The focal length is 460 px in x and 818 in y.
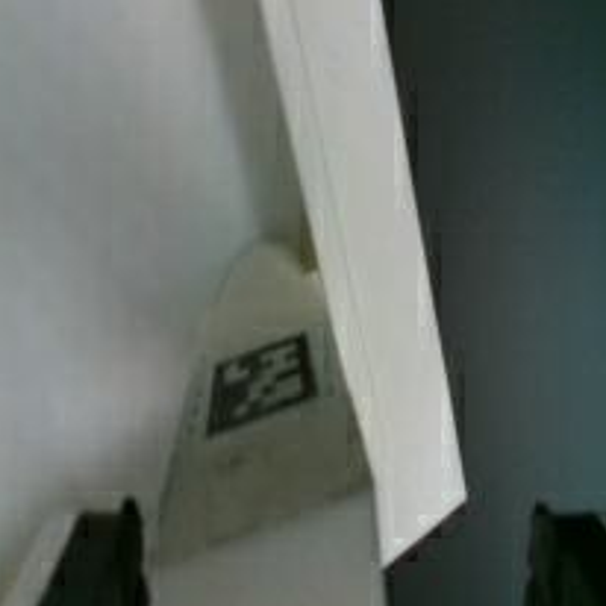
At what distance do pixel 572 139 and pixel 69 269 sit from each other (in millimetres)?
164

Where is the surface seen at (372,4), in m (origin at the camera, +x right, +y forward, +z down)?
(0.017, 0.113, -0.041)

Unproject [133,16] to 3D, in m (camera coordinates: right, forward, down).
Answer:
(-0.048, 0.133, -0.046)

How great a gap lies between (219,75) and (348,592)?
3.84 inches

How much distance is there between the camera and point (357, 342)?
0.422 feet

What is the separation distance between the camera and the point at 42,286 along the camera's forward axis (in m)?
0.14

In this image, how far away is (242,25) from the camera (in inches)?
5.37

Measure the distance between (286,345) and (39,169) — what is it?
84mm

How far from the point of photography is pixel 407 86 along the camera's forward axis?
5.78 inches

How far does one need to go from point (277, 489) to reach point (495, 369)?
119 mm

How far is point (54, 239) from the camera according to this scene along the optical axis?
0.461 ft

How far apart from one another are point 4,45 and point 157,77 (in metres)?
0.04

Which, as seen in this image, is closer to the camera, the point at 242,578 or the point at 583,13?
the point at 242,578

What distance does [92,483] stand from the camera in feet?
0.51

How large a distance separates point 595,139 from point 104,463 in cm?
17.5

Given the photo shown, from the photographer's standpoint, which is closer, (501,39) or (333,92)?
(333,92)

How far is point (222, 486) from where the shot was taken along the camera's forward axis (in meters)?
0.08

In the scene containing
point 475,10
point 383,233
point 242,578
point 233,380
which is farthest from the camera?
point 475,10

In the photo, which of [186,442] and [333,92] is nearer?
[186,442]

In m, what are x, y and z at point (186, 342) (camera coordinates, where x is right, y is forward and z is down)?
(-0.038, 0.150, 0.007)

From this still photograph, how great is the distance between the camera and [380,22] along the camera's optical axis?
0.11m

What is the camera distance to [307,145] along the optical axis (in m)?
0.12

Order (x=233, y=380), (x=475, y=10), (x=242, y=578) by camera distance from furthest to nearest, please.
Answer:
(x=475, y=10) > (x=233, y=380) > (x=242, y=578)
